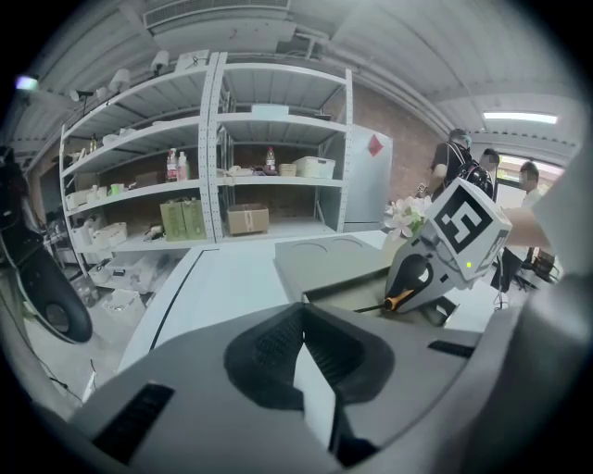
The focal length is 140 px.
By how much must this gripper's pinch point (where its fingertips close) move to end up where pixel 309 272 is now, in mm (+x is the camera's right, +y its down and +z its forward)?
(10, 7, 121)

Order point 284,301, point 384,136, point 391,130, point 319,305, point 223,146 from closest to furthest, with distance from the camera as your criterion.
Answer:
point 319,305 → point 284,301 → point 384,136 → point 223,146 → point 391,130

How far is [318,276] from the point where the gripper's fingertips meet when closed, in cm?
11.5

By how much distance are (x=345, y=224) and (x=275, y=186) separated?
0.84 m

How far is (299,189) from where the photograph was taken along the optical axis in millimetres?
1549

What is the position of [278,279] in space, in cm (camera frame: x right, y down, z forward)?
(-4.2, 8.9, 28.5)

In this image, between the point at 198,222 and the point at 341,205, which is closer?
the point at 198,222

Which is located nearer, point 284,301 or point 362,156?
point 284,301

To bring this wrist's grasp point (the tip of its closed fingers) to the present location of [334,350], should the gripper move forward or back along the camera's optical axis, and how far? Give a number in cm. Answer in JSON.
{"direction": "back", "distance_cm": 4.3}

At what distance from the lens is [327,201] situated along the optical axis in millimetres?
1338

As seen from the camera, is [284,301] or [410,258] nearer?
[410,258]

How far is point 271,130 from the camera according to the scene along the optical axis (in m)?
0.93

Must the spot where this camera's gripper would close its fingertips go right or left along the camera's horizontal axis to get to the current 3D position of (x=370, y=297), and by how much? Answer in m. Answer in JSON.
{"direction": "right", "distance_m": 0.124}

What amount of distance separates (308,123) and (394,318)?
42.37 inches

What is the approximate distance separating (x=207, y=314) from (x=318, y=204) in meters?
1.51

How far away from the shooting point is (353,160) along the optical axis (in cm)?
101.5

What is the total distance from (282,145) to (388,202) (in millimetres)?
1822

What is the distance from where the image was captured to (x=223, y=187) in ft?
4.12

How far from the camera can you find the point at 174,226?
80.8cm

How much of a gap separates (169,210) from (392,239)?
48.79 inches

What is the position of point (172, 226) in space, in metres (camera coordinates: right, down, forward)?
(-0.901, -0.076, 0.803)

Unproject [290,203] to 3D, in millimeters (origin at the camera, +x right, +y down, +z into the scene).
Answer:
(-93, -389, 1580)

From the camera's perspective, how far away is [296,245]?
333mm

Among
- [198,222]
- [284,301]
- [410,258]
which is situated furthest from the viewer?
[198,222]

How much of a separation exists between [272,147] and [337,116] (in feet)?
3.01

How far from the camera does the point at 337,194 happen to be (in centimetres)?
110.8

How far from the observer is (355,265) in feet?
0.84
